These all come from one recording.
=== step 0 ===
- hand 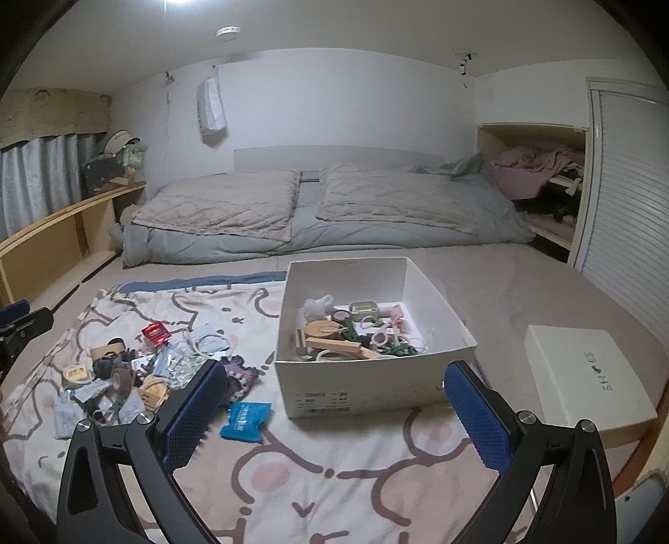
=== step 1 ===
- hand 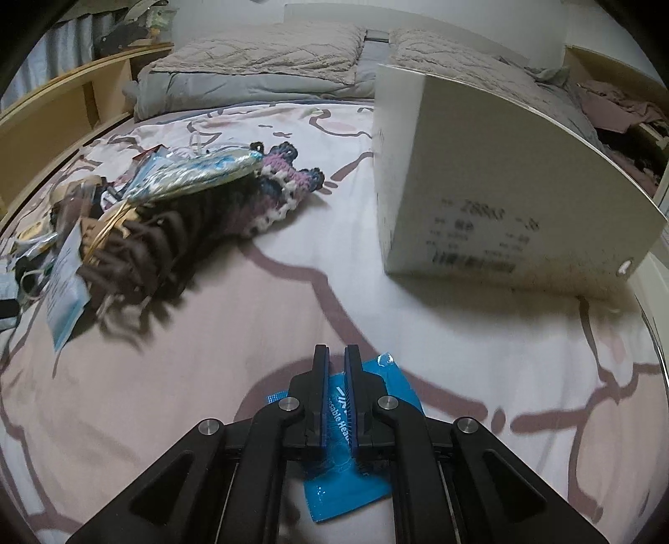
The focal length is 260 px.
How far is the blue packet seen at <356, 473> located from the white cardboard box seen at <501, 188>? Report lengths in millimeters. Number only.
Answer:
139
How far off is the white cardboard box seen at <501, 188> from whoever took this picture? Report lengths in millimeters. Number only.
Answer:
101
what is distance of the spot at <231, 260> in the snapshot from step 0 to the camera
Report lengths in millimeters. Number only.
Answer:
886
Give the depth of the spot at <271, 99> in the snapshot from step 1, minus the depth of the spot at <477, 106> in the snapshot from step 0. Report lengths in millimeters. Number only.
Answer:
-532
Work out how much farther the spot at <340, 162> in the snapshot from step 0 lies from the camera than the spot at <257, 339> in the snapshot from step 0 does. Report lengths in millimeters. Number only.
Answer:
728
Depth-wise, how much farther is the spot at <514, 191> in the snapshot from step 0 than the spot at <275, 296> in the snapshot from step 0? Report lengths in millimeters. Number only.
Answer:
406
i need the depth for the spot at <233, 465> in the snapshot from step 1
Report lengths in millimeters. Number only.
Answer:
60
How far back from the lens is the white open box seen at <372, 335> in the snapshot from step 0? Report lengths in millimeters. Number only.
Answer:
476
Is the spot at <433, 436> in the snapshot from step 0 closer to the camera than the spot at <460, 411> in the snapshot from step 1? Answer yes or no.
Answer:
no
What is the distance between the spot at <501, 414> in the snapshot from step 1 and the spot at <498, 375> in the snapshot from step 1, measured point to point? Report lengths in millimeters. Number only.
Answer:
22
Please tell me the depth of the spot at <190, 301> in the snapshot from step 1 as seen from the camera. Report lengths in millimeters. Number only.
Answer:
130
